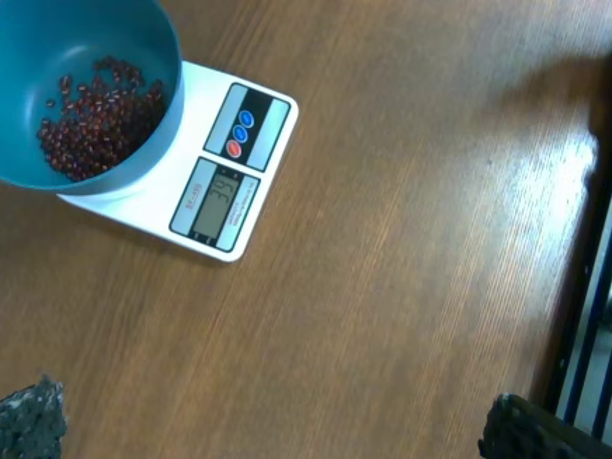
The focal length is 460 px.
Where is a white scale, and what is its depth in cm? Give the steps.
Pixel: (194, 201)
Endpoints: (149, 231), (213, 71)
Size in pixels = √((213 − 149)² + (231 − 71)²) = 172 px
Real size ≈ 15.1 cm
Depth = focal length × real size ÷ size in pixels = 460 × 15.1 ÷ 172 = 40.4 cm
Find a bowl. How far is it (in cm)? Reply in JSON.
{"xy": [35, 41], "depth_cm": 36.1}
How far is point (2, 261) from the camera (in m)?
0.397
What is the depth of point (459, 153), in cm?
39.0
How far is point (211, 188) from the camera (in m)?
0.377
